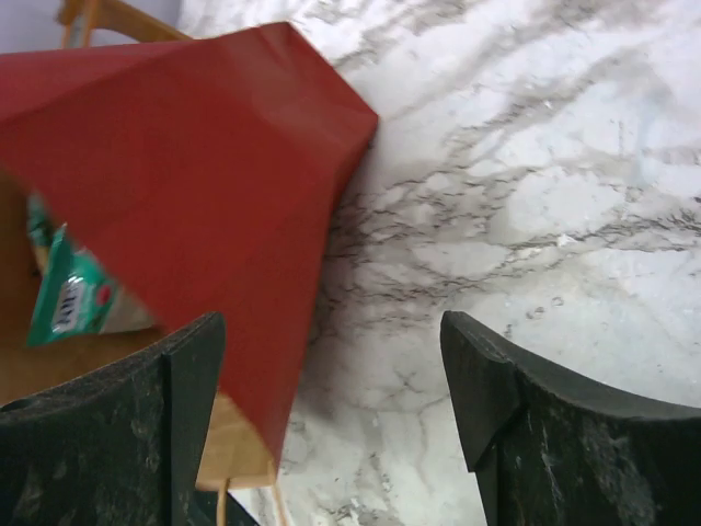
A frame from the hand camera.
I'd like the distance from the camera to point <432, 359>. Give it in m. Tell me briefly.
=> It's 0.310 m away.
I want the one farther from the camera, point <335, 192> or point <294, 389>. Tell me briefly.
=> My answer is point <335, 192>.
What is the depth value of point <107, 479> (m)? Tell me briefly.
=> Looks like 0.074 m.
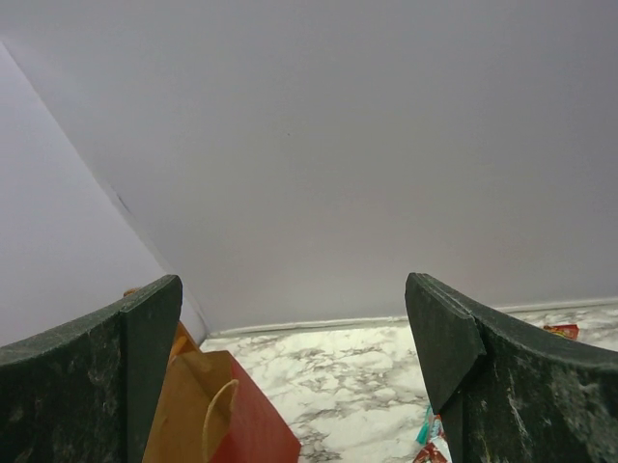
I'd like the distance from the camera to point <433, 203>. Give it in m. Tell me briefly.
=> It's 0.749 m away.
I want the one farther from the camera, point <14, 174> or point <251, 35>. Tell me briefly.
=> My answer is point <14, 174>.
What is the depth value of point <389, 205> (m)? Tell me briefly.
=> Looks like 0.781 m.
